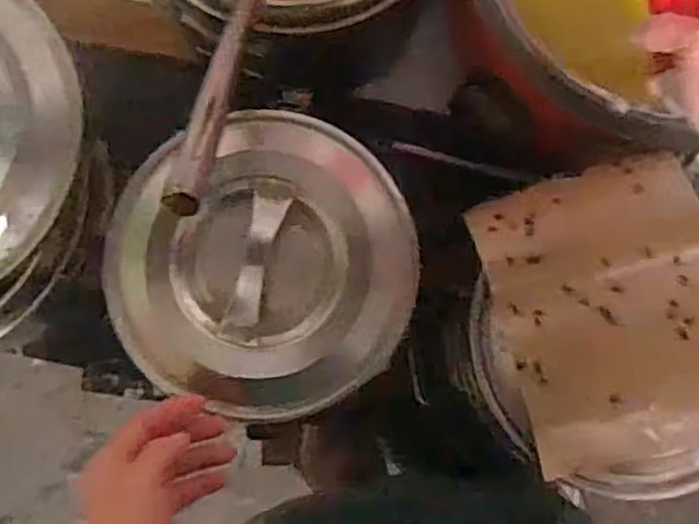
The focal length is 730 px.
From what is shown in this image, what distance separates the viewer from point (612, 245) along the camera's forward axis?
0.52 meters

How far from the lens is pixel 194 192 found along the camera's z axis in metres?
0.41

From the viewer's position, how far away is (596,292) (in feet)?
1.70

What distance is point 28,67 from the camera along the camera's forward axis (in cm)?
51.4

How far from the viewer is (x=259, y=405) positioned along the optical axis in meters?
0.52

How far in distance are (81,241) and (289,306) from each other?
180 mm

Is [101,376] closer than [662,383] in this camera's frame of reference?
No

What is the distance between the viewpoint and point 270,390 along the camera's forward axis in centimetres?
52.2

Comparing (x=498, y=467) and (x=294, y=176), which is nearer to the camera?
(x=294, y=176)

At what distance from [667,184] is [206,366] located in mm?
351

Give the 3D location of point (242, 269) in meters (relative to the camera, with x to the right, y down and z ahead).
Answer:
(-0.074, 0.004, 0.506)

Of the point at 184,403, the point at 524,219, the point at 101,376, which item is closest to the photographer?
the point at 184,403

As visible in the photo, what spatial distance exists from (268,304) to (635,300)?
256 mm

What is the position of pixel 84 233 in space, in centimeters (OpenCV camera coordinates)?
(-20.7, -2.3, 56.8)

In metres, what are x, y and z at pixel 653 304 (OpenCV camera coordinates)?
(0.212, 0.028, 0.517)

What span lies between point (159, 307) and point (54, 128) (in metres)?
0.15

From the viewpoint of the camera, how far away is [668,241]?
0.52m

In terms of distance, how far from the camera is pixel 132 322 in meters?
0.52

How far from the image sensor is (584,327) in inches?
20.38

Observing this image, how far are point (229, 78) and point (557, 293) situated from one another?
0.27m

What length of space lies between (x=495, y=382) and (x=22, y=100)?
0.39 meters

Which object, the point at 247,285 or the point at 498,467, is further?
the point at 498,467

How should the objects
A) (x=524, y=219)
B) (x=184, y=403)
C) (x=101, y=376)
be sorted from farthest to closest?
(x=101, y=376) > (x=524, y=219) > (x=184, y=403)
